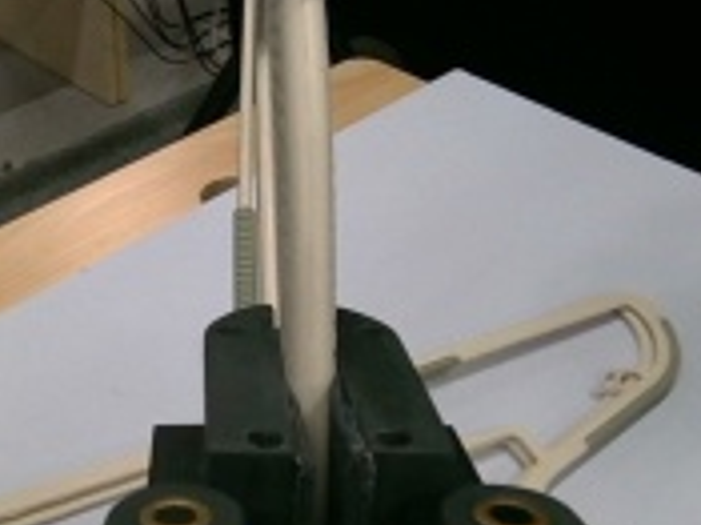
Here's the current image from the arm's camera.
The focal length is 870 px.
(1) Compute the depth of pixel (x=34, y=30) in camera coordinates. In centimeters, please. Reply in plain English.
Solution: The distance between the lens and pixel (x=34, y=30) is 192 centimeters.
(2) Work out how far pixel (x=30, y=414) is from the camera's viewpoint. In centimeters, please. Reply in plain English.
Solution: In camera coordinates, pixel (x=30, y=414) has a depth of 43 centimeters.
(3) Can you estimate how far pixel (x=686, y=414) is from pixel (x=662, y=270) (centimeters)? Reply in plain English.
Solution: As the crow flies, pixel (x=662, y=270) to pixel (x=686, y=414) is 12 centimeters.
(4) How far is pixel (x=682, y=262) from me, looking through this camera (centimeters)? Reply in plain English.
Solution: Measured from the camera, pixel (x=682, y=262) is 59 centimeters away.
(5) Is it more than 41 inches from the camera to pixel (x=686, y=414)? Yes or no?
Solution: No
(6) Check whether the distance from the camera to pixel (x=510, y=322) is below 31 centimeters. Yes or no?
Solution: No
